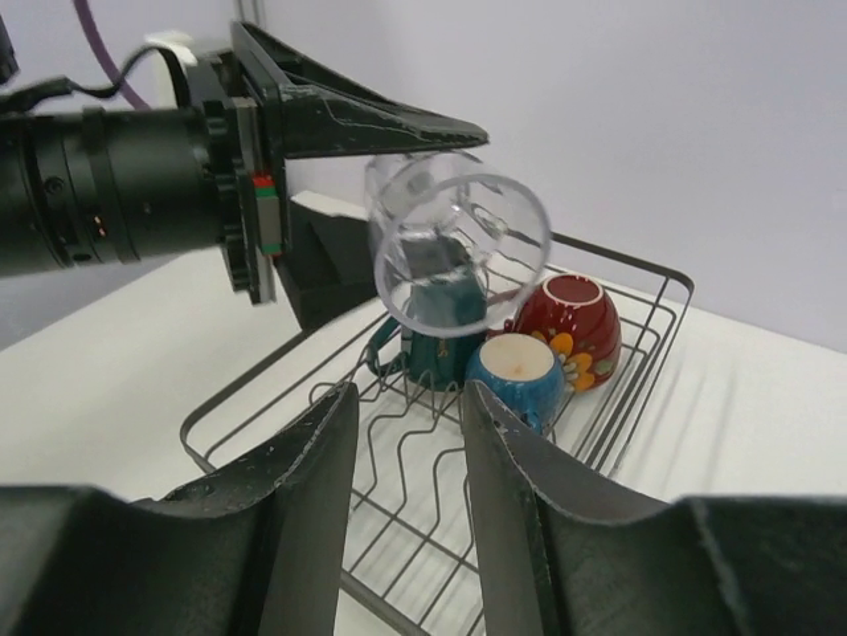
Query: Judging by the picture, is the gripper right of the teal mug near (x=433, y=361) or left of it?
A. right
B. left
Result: B
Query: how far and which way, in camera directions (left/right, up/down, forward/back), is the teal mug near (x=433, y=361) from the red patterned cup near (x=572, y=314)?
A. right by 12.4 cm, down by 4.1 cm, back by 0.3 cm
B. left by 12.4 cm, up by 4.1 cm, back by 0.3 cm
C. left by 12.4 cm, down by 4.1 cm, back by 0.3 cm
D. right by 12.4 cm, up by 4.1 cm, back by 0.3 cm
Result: C
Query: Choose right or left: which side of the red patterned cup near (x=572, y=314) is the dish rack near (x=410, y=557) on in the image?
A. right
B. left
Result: B
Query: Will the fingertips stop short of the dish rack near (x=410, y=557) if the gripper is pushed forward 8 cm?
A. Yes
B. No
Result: B
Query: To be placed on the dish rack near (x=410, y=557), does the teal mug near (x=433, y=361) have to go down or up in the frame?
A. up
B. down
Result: B
